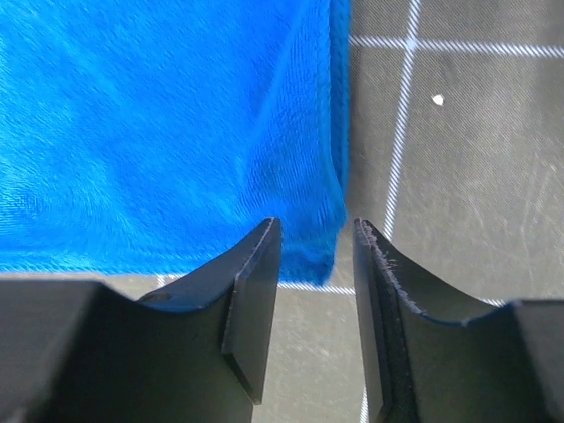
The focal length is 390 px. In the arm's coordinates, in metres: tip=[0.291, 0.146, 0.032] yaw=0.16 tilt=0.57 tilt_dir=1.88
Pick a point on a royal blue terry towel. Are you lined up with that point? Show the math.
Royal blue terry towel: at (174, 71)
Where the gripper would land: (318, 214)
Gap right in the image ~ -0.056 m
Gap up in the image ~ 0.058 m
Image right, in the arm's axes = (cos(yaw), sin(yaw)) = (cos(0.16), sin(0.16)) = (0.987, 0.159)
Image up, in the arm's axes = (-sin(yaw), cos(yaw)) = (-0.159, 0.987)
Move = gap right * image right + gap up * image up = -0.056 * (0.987, 0.159) + 0.058 * (-0.159, 0.987) = (-0.064, 0.048) m
New position = tip + move = (0.291, 0.146) + (-0.064, 0.048) = (0.227, 0.194) m
Distance to move = sqrt((-0.064)**2 + 0.048**2) = 0.080 m
Lined up (within 0.02 m)? 0.080 >= 0.02, so no
